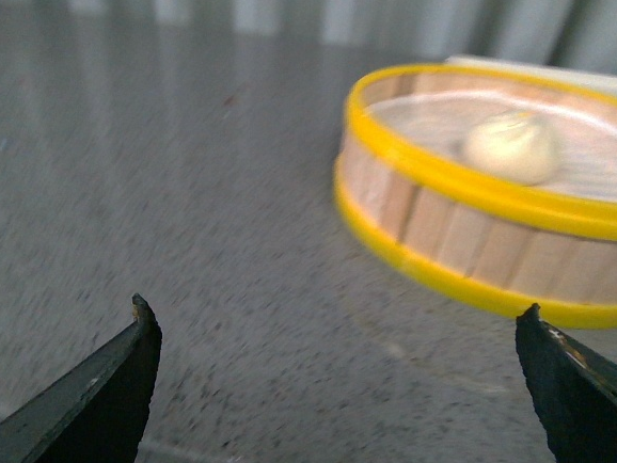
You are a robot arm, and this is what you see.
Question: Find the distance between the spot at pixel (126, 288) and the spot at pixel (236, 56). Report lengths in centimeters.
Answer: 46.8

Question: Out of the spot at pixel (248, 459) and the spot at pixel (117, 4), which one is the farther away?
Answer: spot at pixel (117, 4)

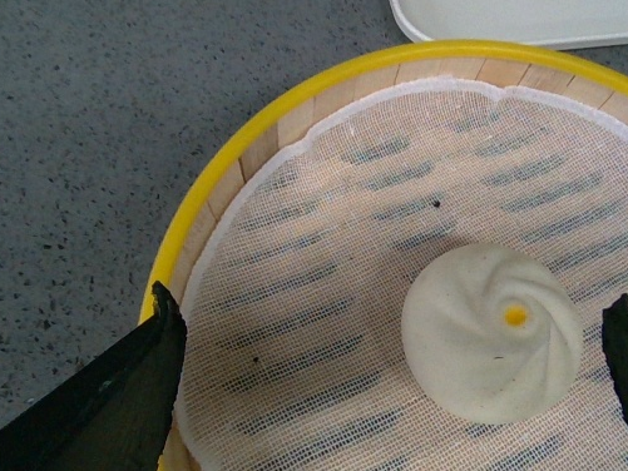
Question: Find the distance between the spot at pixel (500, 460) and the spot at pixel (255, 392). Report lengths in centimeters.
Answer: 8.0

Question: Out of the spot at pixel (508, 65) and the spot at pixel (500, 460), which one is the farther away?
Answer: spot at pixel (508, 65)

